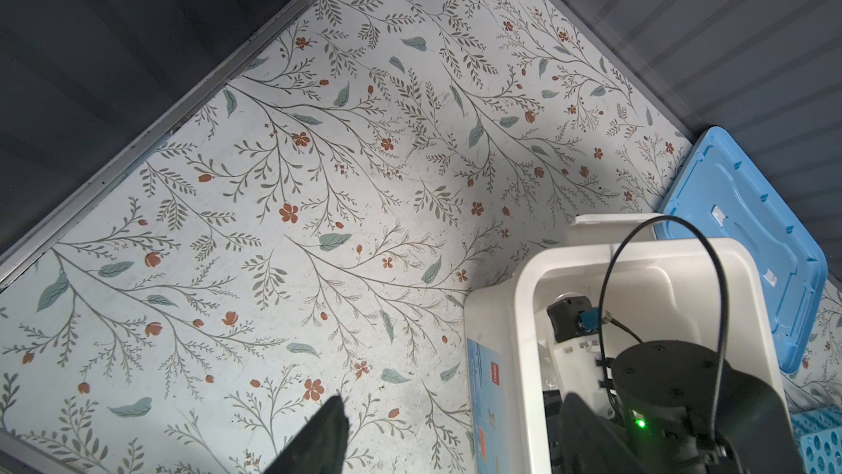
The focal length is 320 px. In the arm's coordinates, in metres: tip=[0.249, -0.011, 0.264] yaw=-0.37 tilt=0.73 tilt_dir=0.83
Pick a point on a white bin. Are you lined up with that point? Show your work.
White bin: pixel (664, 287)
Where the gripper would land if it went straight down: (374, 337)
Offset right in the image ≈ 0.292 m
Offset up in the image ≈ 0.044 m
Image right, in the arm's axes = (cos(yaw), sin(yaw)) = (cos(-0.37), sin(-0.37)) = (0.932, -0.362)
Image up, in the arm's axes = (-sin(yaw), cos(yaw)) = (0.362, 0.932)
Move = offset right × image right + offset up × image up = 0.292 × (0.932, -0.362) + 0.044 × (0.362, 0.932) = (0.288, -0.065) m
New position = tip + move = (0.249, -0.011) + (0.288, -0.065) = (0.537, -0.076) m
Length of the move = √(0.288² + (-0.065)²) = 0.295 m
Lined up (within 0.02 m)? 0.295 ≥ 0.02, so no
